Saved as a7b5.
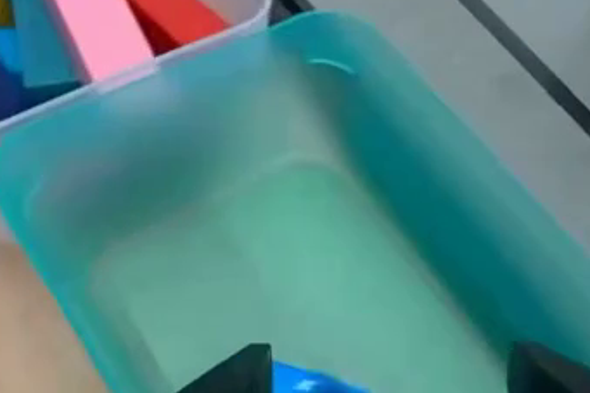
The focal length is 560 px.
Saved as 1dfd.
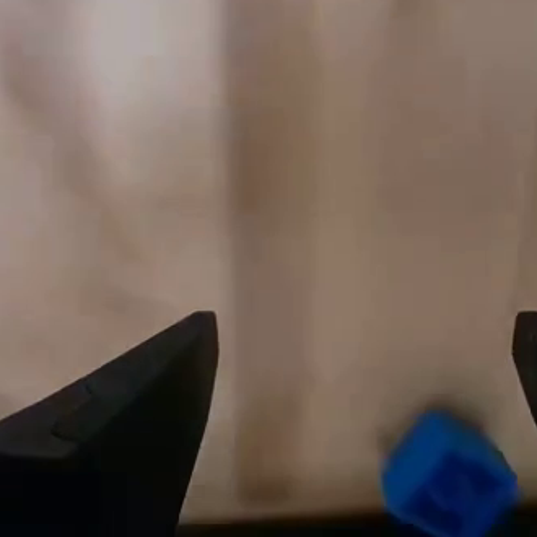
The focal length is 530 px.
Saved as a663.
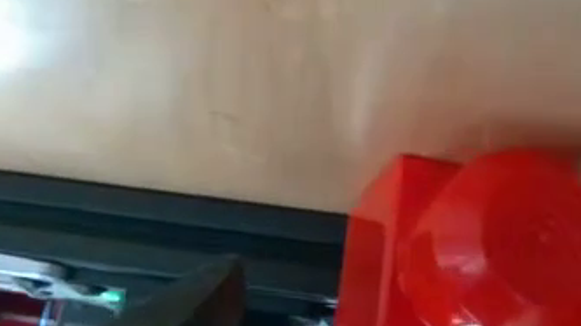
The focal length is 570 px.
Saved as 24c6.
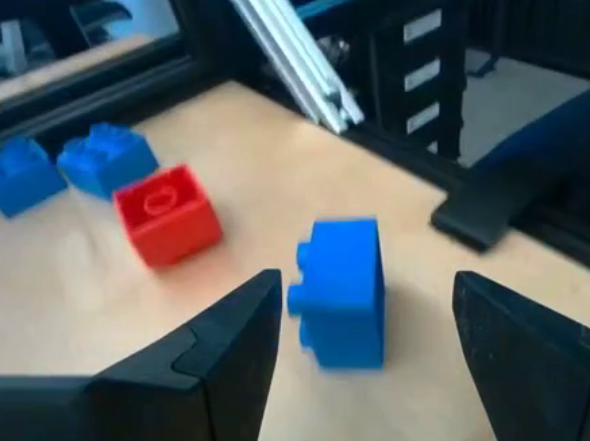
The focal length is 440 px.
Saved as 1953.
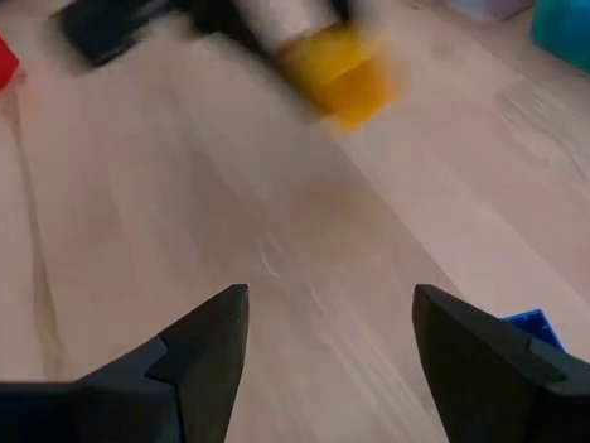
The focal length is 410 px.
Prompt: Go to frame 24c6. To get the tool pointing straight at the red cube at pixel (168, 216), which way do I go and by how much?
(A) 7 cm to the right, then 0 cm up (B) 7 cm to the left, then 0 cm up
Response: B

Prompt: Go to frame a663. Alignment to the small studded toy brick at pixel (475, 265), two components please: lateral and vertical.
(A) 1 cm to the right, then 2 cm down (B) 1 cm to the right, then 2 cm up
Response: B

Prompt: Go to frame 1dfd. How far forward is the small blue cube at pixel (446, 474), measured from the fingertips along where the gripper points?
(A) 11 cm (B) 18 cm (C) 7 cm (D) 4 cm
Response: D

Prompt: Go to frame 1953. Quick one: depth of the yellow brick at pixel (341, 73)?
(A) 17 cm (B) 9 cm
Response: A

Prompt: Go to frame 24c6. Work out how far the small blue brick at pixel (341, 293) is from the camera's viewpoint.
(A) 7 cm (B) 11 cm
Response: B

